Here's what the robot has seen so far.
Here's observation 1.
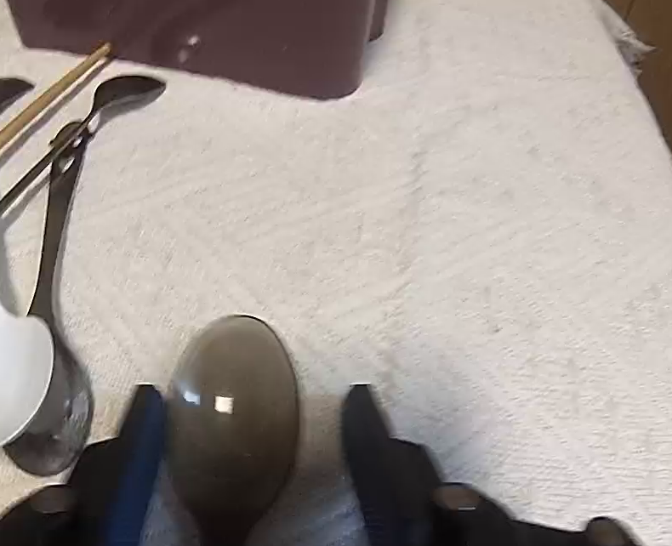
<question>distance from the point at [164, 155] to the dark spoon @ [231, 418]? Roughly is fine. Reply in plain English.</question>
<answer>Measured point to point, the point at [164, 155] and the dark spoon @ [231, 418] are 10 centimetres apart.</answer>
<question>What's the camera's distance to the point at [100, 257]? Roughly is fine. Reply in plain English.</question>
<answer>The point at [100, 257] appears at a camera distance of 15 centimetres.</answer>
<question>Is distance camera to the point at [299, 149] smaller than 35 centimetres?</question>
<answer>yes</answer>
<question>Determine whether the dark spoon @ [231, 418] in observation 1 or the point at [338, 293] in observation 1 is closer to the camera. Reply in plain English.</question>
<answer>Of the point at [338, 293] in observation 1 and the dark spoon @ [231, 418] in observation 1, the one nearer the lens is the dark spoon @ [231, 418] in observation 1.</answer>
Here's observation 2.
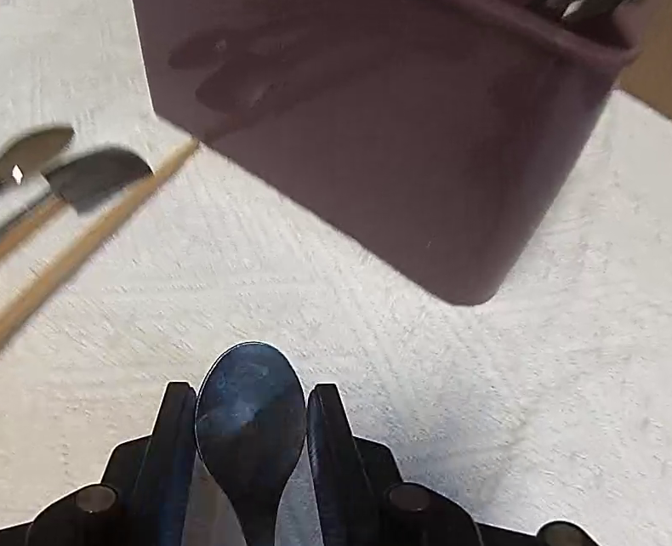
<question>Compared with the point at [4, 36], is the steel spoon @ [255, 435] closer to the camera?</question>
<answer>yes</answer>
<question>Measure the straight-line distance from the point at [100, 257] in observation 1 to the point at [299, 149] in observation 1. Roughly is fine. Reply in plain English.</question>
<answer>Taking depth into account, the point at [100, 257] in observation 1 and the point at [299, 149] in observation 1 are 8 centimetres apart.</answer>
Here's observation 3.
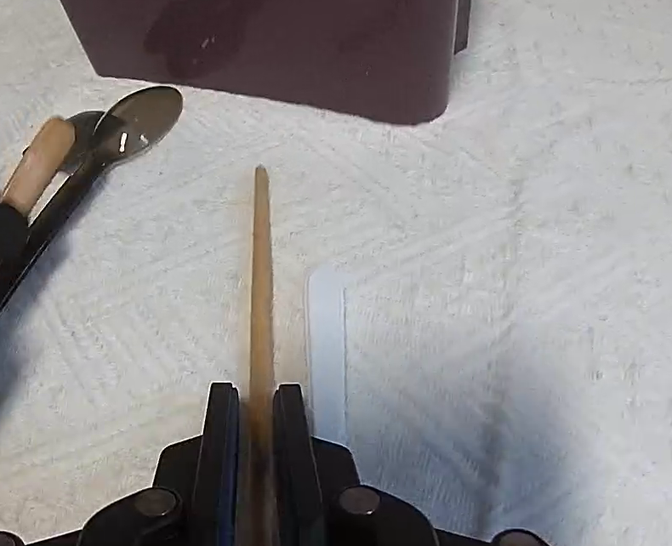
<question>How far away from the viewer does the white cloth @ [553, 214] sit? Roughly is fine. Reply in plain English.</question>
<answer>The range from the camera to the white cloth @ [553, 214] is 16 centimetres.</answer>
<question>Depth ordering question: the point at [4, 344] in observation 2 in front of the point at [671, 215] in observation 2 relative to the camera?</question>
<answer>yes</answer>
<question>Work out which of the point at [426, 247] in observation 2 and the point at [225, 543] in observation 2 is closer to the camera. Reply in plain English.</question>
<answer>The nearer to the camera, of the point at [426, 247] in observation 2 and the point at [225, 543] in observation 2, is the point at [225, 543] in observation 2.</answer>
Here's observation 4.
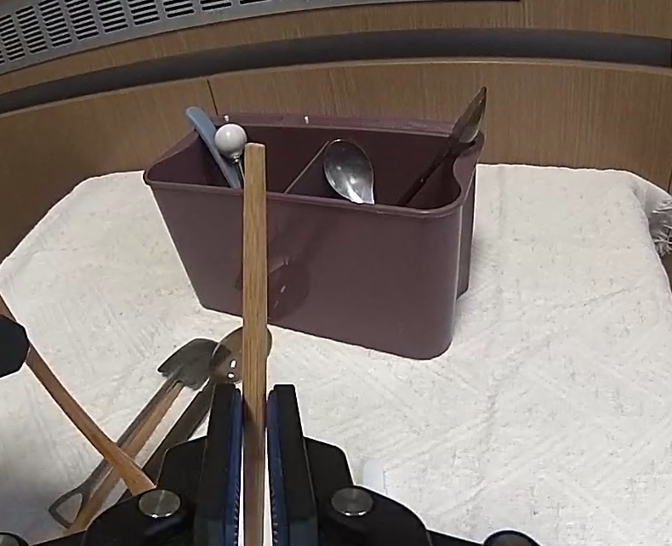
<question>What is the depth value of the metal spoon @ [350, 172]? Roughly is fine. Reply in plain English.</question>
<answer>The metal spoon @ [350, 172] appears at a camera distance of 31 centimetres.</answer>
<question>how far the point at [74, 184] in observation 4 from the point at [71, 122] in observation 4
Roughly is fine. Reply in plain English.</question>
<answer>The straight-line distance between the point at [74, 184] in observation 4 and the point at [71, 122] in observation 4 is 9 centimetres.</answer>
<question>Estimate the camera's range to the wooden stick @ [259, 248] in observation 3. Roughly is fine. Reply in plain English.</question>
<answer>The wooden stick @ [259, 248] in observation 3 lies at roughly 16 centimetres from the camera.</answer>
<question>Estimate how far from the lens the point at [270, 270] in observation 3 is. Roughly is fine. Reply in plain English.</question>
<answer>Looking through the camera, the point at [270, 270] in observation 3 is about 16 centimetres away.</answer>
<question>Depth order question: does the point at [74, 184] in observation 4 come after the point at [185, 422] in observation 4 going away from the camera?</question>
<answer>yes</answer>
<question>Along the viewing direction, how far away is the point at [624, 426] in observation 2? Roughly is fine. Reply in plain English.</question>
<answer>Looking through the camera, the point at [624, 426] in observation 2 is about 16 centimetres away.</answer>
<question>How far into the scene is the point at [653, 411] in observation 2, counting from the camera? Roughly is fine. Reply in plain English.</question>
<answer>The point at [653, 411] in observation 2 appears at a camera distance of 16 centimetres.</answer>
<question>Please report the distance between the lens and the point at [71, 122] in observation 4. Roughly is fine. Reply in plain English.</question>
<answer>Measured from the camera, the point at [71, 122] in observation 4 is 52 centimetres away.</answer>
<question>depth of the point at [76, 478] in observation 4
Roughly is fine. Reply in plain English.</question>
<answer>The distance between the camera and the point at [76, 478] in observation 4 comes out to 25 centimetres.</answer>
